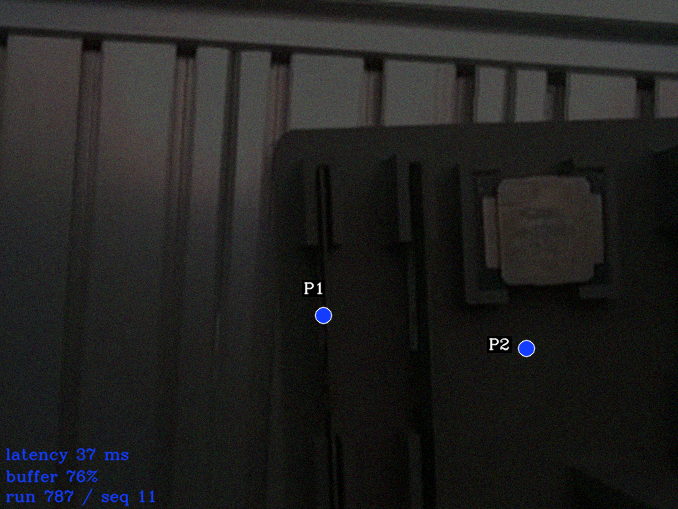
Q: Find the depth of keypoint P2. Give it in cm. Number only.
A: 34.8
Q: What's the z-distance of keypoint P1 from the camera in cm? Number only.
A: 33.4
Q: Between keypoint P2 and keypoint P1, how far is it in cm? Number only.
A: 8.7
